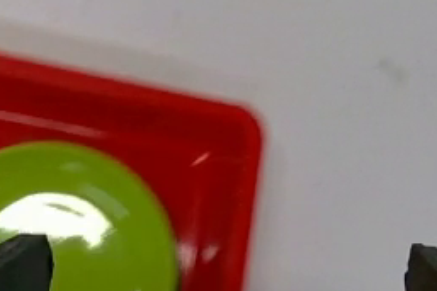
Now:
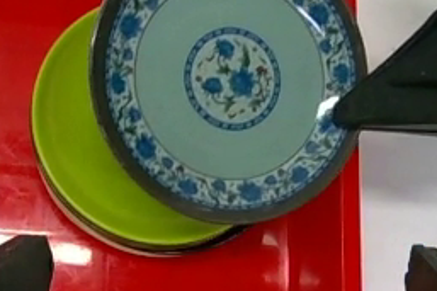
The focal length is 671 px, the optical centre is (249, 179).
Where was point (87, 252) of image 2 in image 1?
out of view
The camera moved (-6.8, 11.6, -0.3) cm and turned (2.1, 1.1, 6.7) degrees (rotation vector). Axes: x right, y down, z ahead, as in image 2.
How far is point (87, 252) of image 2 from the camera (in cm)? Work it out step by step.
In image 1: out of view, so can't triangulate
Depth ≈ 41.2 cm
